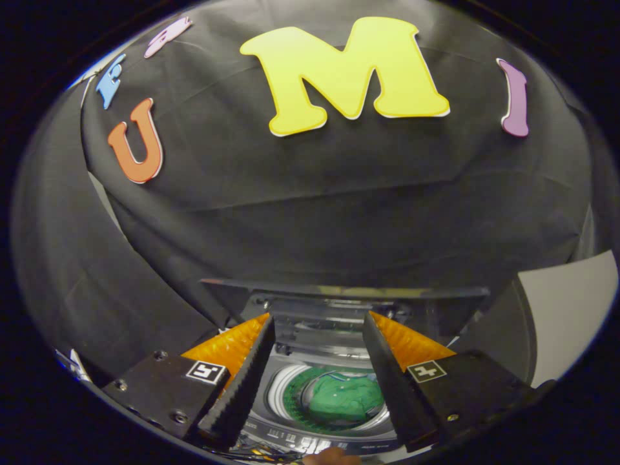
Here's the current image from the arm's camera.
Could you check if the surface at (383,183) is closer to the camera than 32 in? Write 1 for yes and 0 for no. 1
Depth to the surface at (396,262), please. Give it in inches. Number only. 23
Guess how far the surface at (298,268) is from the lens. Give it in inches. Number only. 27
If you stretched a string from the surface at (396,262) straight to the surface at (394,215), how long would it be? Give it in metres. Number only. 0.20
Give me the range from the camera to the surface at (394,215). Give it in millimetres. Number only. 475
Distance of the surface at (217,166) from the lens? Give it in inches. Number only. 18
